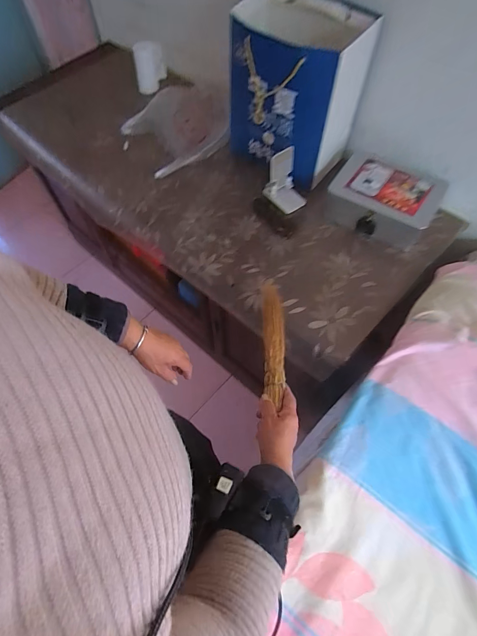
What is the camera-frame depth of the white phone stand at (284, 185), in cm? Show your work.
Opposite edges: (274, 154), (288, 215)
Actual span across the line of sight ≈ 15.9 cm
Apparent span = √((288 − 274)² + (215 − 154)²) = 63 px
Focal length ≈ 330 px
Depth = focal length × actual span / apparent span = 330 × 15.9 / 63 = 83.3 cm
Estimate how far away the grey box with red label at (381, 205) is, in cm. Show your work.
Opposite edges: (334, 177), (433, 219)
Actual span across the line of sight ≈ 26.6 cm
Apparent span = √((433 − 334)² + (219 − 177)²) = 108 px
Depth = focal length × actual span / apparent span = 330 × 26.6 / 108 = 81.3 cm
